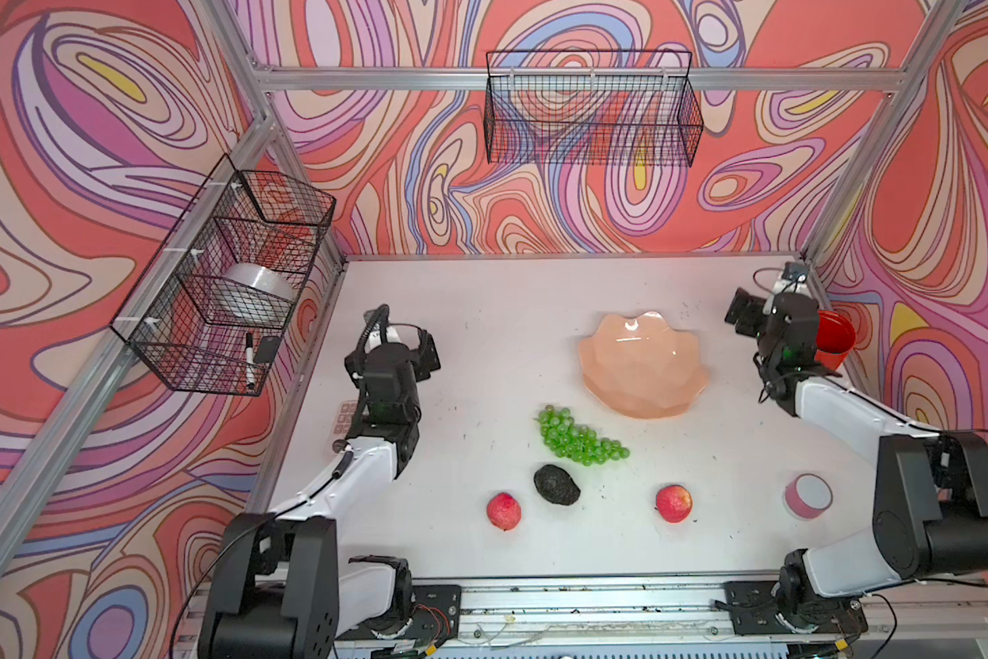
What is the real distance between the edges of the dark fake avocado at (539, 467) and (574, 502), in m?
0.08
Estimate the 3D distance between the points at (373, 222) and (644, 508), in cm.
87.8
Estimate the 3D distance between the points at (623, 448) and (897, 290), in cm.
62.1
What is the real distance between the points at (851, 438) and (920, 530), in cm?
12.9
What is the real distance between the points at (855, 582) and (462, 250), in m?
1.01
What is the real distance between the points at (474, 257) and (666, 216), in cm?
49.2
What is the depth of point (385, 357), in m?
0.67
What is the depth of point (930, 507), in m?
0.45
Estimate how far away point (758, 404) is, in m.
0.66
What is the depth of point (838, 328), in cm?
94.7
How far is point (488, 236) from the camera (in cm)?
123.0
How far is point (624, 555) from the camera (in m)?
0.82
